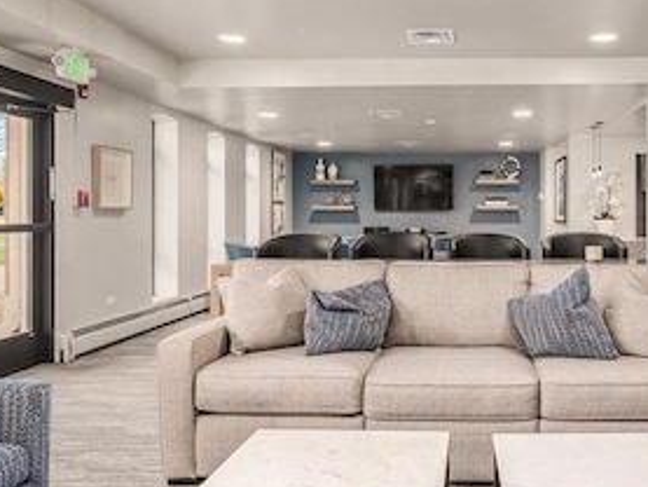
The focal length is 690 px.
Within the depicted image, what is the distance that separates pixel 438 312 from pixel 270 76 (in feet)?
11.5

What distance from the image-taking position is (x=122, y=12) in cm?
491

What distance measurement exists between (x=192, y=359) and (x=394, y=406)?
0.86m

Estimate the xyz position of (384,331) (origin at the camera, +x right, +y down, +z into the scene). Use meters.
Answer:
(0.31, 0.41, 3.26)

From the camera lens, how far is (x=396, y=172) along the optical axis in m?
12.4

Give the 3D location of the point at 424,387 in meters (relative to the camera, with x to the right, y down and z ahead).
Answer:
(0.42, 0.58, 2.75)

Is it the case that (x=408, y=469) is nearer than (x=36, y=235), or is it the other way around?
(x=408, y=469)

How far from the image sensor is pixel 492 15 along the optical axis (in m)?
4.40

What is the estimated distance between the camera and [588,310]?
2.91m

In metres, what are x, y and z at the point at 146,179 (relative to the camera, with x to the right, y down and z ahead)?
(-1.66, -0.64, 7.14)

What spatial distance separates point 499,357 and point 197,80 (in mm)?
4284

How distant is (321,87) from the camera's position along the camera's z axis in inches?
241

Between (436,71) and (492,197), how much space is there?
22.9 ft

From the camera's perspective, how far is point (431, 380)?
9.04 feet

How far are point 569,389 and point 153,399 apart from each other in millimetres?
2846

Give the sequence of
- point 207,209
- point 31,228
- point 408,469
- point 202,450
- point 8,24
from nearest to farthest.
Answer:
point 408,469
point 202,450
point 8,24
point 31,228
point 207,209

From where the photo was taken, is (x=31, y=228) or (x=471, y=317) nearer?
(x=471, y=317)

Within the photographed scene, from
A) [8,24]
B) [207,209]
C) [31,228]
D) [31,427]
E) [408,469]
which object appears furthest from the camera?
[207,209]

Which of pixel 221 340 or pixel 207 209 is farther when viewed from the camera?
pixel 207 209

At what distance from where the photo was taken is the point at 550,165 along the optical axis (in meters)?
11.3

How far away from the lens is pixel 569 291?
2.99 metres

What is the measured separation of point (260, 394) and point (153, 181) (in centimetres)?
496

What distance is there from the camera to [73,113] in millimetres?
5913
